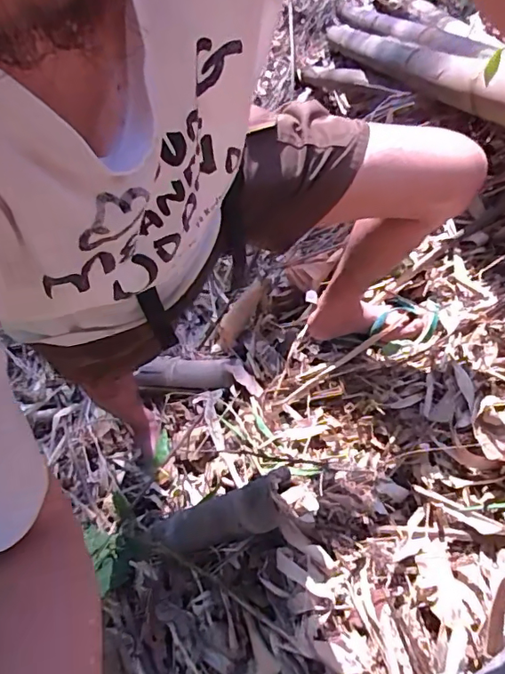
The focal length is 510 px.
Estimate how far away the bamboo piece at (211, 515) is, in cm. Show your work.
Endpoints: (151, 538), (290, 478)
Actual span ~ 24.8 cm
Span in pixels = sqrt((290 - 151)**2 + (538 - 478)**2) = 151 px
Distance = focal length * actual span / span in pixels = 510 * 24.8 / 151 = 83.8 cm
